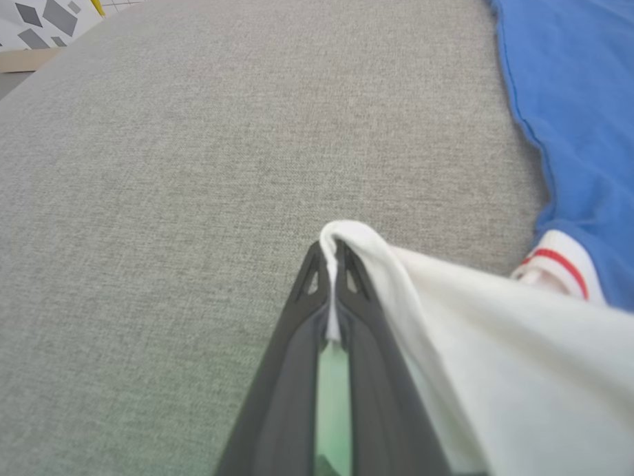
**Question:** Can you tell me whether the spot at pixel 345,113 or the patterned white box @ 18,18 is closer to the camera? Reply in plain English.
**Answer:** Of the spot at pixel 345,113 and the patterned white box @ 18,18, the shallower in depth is the spot at pixel 345,113.

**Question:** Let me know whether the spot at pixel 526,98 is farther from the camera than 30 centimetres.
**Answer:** No.

